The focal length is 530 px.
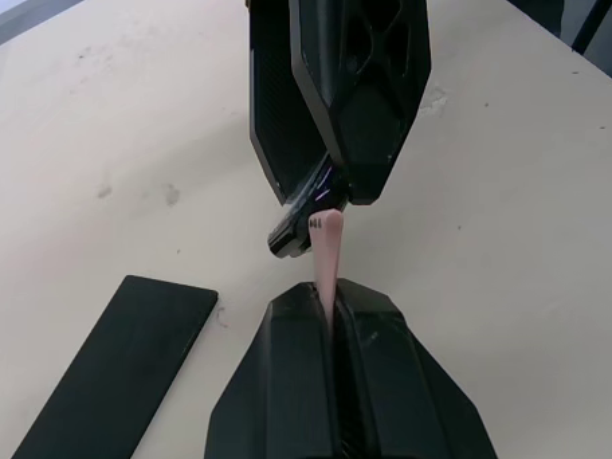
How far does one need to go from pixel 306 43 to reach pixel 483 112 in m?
0.165

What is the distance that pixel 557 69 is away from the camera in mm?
246

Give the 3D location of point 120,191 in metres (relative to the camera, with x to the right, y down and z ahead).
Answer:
(-0.109, -0.022, 0.306)

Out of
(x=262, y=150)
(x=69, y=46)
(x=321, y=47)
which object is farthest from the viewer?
(x=69, y=46)

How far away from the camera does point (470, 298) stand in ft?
0.591

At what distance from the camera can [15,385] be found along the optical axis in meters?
0.232

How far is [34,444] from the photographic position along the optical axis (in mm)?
198

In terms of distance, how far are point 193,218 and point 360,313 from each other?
0.658 feet

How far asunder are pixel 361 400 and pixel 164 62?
389 mm

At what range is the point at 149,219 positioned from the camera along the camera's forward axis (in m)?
0.277

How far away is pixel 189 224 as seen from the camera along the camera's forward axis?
10.32 inches

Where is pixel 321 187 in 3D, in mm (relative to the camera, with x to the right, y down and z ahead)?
(3, -9, 112)

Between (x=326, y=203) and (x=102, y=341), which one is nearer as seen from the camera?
(x=326, y=203)

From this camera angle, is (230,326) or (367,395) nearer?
(367,395)

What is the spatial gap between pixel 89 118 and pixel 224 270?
0.225 metres

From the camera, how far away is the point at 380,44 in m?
0.100

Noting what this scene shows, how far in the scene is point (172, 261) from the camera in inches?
9.82

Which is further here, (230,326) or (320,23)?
(230,326)

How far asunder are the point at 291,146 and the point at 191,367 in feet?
0.350

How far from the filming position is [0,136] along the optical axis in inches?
17.18

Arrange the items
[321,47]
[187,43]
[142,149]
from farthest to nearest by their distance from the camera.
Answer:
[187,43] > [142,149] > [321,47]

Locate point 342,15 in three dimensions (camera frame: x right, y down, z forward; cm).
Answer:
(0.6, -3.8, 9.6)

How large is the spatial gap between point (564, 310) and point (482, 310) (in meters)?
0.024
